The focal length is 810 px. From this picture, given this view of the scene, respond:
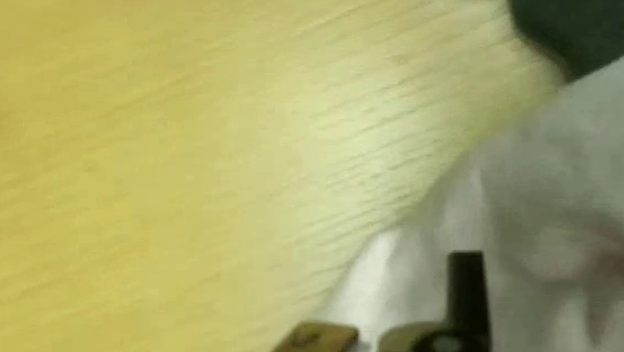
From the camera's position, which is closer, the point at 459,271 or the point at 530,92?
the point at 459,271

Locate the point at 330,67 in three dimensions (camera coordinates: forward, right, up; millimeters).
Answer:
(307, 8, 40)

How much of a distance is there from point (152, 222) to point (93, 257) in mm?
25

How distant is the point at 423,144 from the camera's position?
0.978ft

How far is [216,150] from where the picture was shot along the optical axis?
314 millimetres

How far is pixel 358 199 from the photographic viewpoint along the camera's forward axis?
0.992 ft

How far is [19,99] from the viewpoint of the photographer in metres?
0.329

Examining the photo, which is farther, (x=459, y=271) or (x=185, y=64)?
(x=185, y=64)

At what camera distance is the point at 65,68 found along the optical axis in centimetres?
32.6

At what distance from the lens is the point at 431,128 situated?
0.298 m

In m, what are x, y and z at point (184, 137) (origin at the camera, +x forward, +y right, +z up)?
(0.317, -0.046, 0.014)

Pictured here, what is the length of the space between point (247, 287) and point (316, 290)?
2.6cm

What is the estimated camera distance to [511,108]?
293 mm

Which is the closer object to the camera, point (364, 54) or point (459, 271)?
point (459, 271)

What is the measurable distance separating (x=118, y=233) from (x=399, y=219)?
10.5 centimetres

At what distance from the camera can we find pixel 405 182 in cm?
29.9

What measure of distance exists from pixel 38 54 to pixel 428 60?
0.144 metres

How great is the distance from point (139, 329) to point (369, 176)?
0.337 ft

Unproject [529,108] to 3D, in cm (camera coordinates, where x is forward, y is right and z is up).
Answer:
(29.2, 7.9, 2.5)

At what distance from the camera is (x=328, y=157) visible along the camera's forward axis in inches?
12.02

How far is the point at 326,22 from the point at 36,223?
0.131 metres
